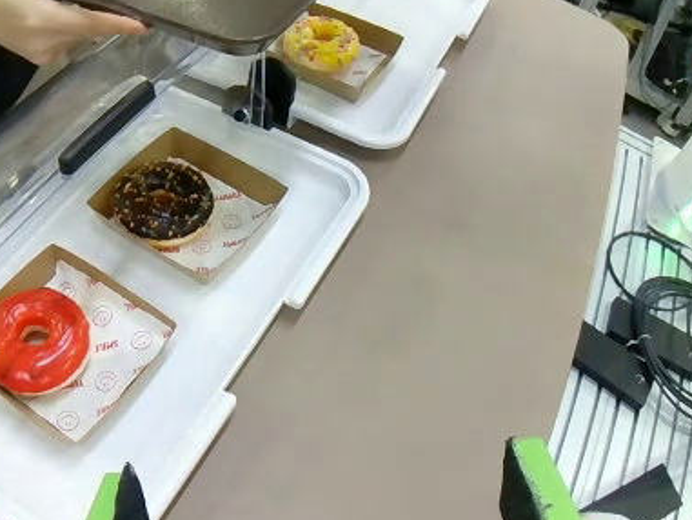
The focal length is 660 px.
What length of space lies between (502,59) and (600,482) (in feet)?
1.852

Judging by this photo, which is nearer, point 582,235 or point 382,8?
point 582,235

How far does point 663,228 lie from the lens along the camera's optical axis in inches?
37.20

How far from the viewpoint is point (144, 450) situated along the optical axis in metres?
0.467

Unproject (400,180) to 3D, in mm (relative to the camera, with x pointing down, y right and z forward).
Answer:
(-83, 58, 693)

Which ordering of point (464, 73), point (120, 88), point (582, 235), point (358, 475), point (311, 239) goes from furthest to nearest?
point (464, 73)
point (582, 235)
point (311, 239)
point (358, 475)
point (120, 88)

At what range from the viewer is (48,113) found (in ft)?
1.334

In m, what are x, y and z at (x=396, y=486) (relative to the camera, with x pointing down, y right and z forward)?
(0.177, 0.043, 0.499)

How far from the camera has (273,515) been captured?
0.466m

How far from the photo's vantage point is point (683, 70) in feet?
7.830

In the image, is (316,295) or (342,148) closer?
(316,295)

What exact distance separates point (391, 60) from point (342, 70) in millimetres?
74

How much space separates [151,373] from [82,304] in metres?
0.087

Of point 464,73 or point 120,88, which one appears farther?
point 464,73

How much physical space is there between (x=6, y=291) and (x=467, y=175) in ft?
1.600

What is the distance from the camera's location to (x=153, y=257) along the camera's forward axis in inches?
22.47

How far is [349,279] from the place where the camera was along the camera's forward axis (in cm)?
60.6

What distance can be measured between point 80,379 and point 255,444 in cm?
15.0

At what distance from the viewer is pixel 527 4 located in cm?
99.4

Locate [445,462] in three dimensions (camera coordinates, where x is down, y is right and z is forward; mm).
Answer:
(164, 84, 518)

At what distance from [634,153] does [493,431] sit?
712 millimetres

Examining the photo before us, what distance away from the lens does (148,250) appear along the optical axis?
0.559m

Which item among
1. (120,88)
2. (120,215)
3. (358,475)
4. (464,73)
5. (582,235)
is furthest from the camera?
(464,73)
